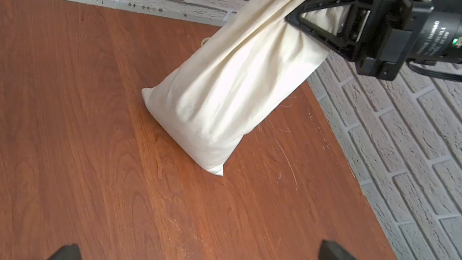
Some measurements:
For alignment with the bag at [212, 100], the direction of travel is right.
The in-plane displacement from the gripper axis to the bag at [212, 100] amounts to 0.014 m right and 0.041 m down.
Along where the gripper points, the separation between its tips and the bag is 0.216 m.
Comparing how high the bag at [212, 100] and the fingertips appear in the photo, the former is higher.
